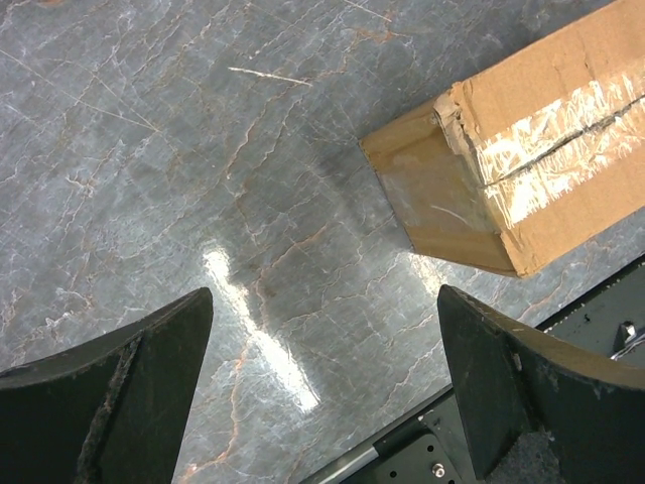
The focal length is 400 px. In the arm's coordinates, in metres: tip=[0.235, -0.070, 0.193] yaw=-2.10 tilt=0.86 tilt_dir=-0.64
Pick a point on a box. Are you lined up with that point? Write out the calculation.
Box: pixel (520, 163)
Where the gripper would land if lowered vertically: (299, 260)
Offset right in the image ~ 0.114 m
Offset up in the image ~ 0.059 m
Image right, in the arm's axes = (cos(yaw), sin(yaw)) = (cos(-2.10), sin(-2.10)) = (-0.505, -0.863)
Image up, in the arm's axes = (-sin(yaw), cos(yaw)) = (0.863, -0.505)
Move = offset right * image right + offset up * image up = 0.114 * (-0.505, -0.863) + 0.059 * (0.863, -0.505) = (-0.007, -0.128) m
New position = tip + move = (0.235, -0.070) + (-0.007, -0.128) = (0.228, -0.198) m
Distance to move = sqrt((-0.007)**2 + (-0.128)**2) = 0.128 m
Lined up (within 0.02 m)? 0.128 >= 0.02, so no
